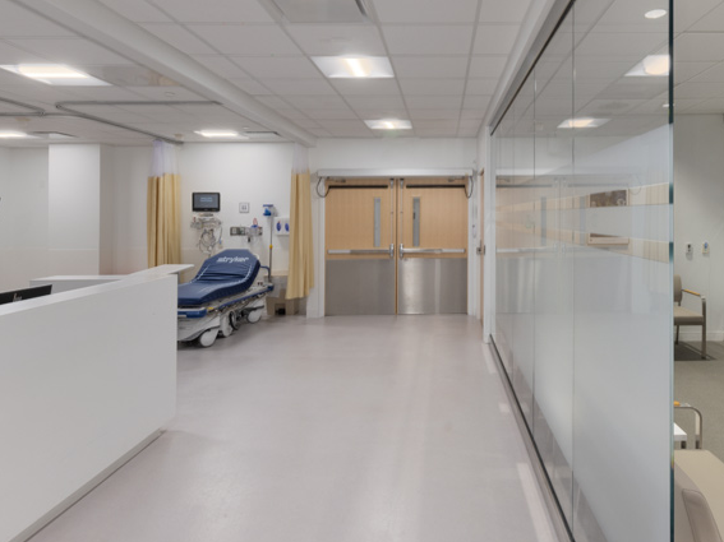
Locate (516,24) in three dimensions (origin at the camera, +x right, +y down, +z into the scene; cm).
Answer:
(100, -157, 352)

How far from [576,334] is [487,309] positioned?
185 inches

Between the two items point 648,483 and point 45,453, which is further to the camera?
point 45,453

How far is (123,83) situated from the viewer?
556 cm

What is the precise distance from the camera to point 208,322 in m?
7.64

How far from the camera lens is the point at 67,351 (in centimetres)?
339

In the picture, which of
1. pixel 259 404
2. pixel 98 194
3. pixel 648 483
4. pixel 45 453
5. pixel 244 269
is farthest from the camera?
pixel 98 194

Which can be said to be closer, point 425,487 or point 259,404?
point 425,487

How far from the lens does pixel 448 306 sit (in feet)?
31.1

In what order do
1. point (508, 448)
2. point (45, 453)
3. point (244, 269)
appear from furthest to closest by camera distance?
1. point (244, 269)
2. point (508, 448)
3. point (45, 453)

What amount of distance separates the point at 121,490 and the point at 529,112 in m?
3.29

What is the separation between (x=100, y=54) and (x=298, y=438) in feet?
10.0

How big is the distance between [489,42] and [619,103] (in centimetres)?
239

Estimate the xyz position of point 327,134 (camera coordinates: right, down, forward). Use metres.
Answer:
(-0.39, -1.98, 8.60)

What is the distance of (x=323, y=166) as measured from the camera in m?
9.11

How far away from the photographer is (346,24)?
3.69m

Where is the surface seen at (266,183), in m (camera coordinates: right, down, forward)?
(-1.37, -1.42, 9.72)

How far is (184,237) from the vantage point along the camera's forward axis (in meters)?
9.95

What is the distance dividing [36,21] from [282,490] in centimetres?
312

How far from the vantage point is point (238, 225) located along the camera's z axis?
32.2 feet

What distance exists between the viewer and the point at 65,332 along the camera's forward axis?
338 centimetres

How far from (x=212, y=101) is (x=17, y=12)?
2.43 meters

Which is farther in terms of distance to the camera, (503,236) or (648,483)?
(503,236)
